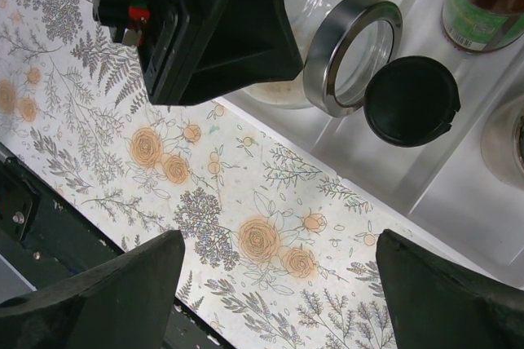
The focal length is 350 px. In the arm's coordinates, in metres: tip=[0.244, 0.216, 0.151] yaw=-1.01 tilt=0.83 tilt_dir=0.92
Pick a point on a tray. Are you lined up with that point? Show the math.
Tray: pixel (504, 231)
Going straight down, the gripper lands at: (346, 194)
Offset right in the image ≈ 0.111 m
Offset up in the image ≈ -0.023 m
Image right, in the arm's axes = (cos(yaw), sin(yaw)) = (cos(-1.01), sin(-1.01)) = (0.532, -0.847)
Image up, in the arm's axes = (-sin(yaw), cos(yaw)) = (0.847, 0.532)
Move = offset right · image right + offset up · image up = 0.111 · (0.532, -0.847) + (-0.023) · (0.847, 0.532) = (0.040, -0.106) m
Goal = tip + move = (0.244, 0.216) + (0.040, -0.106) = (0.284, 0.110) m
Distance to move = √(0.040² + (-0.106)²) = 0.113 m
Lined up (within 0.02 m)? 0.113 ≥ 0.02, so no
